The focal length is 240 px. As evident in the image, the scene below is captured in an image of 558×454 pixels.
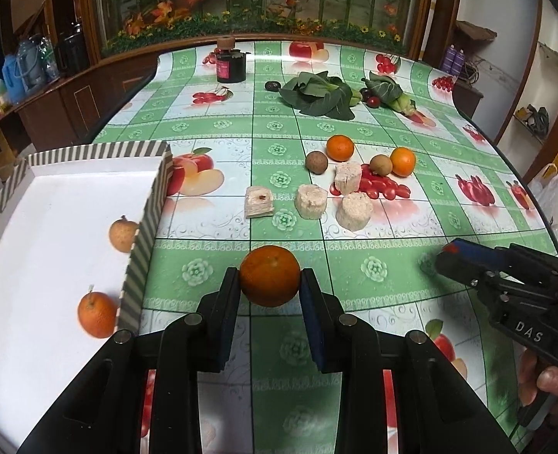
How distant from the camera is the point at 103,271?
0.145 metres

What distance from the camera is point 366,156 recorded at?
26.2 cm

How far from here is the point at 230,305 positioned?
91 millimetres

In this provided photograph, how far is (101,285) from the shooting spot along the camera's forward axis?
5.45 inches

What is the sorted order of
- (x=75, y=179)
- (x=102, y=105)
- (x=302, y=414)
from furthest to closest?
(x=102, y=105) > (x=75, y=179) > (x=302, y=414)

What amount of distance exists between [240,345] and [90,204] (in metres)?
0.192

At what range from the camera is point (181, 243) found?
17.6 centimetres

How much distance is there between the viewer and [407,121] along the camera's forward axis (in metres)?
0.346

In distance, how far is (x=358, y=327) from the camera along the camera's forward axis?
0.250ft

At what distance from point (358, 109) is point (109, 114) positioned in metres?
0.420

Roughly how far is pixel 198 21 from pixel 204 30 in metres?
0.065

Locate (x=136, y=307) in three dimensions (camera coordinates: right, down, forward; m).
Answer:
(-0.092, 0.053, 0.129)

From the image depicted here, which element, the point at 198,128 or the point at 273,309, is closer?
the point at 273,309

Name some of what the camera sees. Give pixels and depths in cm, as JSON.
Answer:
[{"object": "striped box", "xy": [144, 237], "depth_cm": 14.8}, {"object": "orange", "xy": [270, 276], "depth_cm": 11.1}]

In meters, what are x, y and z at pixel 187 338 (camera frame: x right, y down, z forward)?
(-0.030, 0.037, 0.069)

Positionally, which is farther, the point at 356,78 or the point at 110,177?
the point at 356,78

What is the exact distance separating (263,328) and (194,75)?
0.502 metres

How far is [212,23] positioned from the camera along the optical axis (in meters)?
0.813
